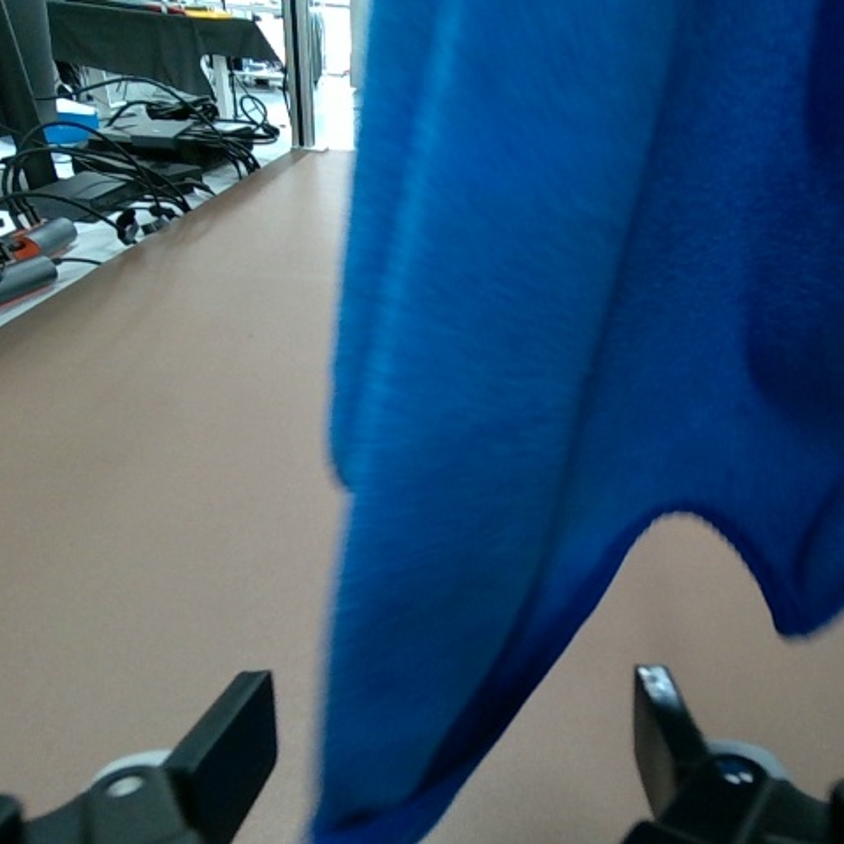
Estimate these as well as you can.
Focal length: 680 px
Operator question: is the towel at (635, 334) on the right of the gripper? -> yes
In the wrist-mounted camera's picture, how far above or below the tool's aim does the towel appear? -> up by 3.3 in
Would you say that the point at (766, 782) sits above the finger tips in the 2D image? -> no
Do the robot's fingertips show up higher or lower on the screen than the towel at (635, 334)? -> lower
